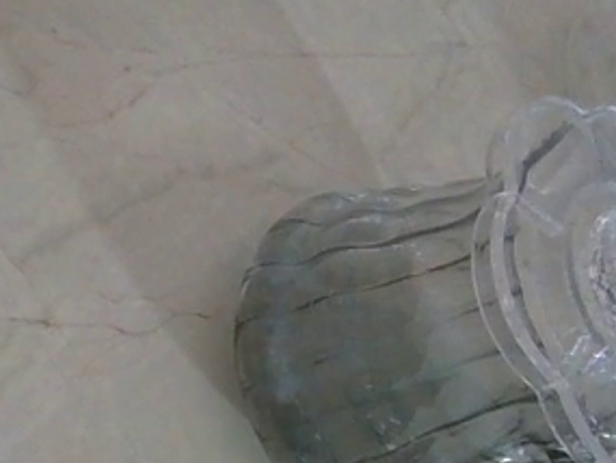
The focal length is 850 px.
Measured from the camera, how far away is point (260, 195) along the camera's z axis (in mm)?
282

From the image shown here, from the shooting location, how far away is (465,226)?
0.21 meters

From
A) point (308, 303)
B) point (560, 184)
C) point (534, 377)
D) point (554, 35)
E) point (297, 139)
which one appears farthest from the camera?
point (554, 35)

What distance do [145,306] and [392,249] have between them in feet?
0.24

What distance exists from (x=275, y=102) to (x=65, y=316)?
0.12 meters

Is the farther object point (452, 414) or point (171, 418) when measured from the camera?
point (171, 418)

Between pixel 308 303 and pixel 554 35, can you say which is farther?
pixel 554 35

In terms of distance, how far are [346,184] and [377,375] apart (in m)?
0.11

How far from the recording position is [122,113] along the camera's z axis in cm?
25.9

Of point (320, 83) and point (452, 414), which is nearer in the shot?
point (452, 414)

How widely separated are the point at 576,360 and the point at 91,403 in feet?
0.40

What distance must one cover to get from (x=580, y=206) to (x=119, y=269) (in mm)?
122

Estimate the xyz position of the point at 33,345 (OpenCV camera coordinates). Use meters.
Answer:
(-0.072, 0.030, 0.216)

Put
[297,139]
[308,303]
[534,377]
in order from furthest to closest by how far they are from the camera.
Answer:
[297,139] > [308,303] > [534,377]

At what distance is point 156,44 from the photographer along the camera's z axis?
277 millimetres

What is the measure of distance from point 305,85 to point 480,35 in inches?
4.55

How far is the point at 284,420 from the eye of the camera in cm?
22.7

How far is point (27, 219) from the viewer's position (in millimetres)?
227

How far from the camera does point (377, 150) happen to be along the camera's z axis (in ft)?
1.07

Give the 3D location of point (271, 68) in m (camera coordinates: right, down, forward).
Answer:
(-0.014, -0.057, 0.306)

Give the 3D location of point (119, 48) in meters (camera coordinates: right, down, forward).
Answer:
(-0.059, -0.057, 0.267)

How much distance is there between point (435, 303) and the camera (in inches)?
8.06

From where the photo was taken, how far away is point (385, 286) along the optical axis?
216mm
